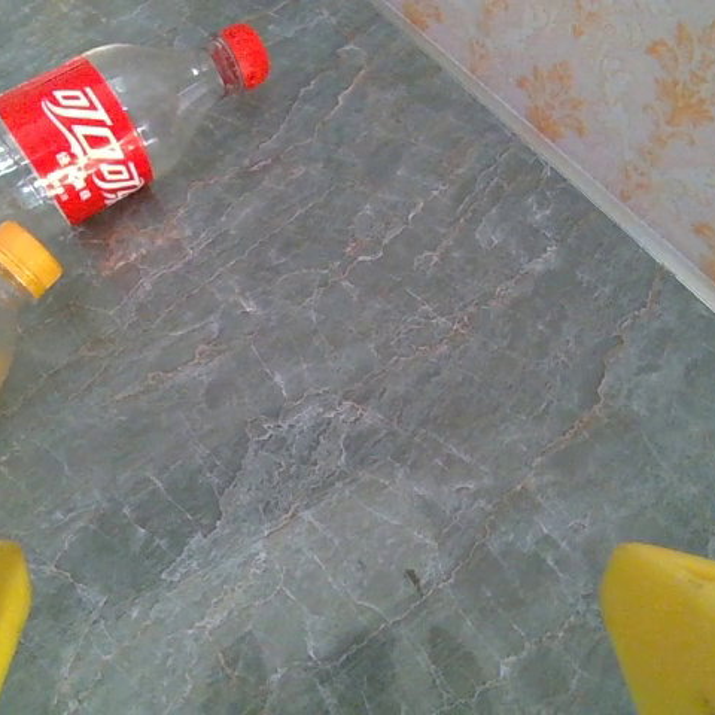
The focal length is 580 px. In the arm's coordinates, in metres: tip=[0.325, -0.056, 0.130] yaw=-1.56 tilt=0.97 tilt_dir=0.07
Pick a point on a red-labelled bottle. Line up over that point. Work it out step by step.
Red-labelled bottle: at (69, 125)
Where the gripper would land: (348, 628)
Gap right in the image ≈ -0.108 m
Gap up in the image ≈ 0.188 m
Image right, in the arm's axes = (cos(yaw), sin(yaw)) = (cos(-1.56), sin(-1.56)) = (0.011, -1.000)
Image up, in the arm's axes = (-sin(yaw), cos(yaw)) = (1.000, 0.011)
Move = gap right × image right + gap up × image up = -0.108 × (0.011, -1.000) + 0.188 × (1.000, 0.011) = (0.187, 0.110) m
New position = tip + move = (0.325, -0.056) + (0.187, 0.110) = (0.512, 0.054) m
Distance to move = √(0.187² + 0.110²) = 0.217 m
Lined up to begin with (within 0.02 m)? 0.217 ≥ 0.02, so no
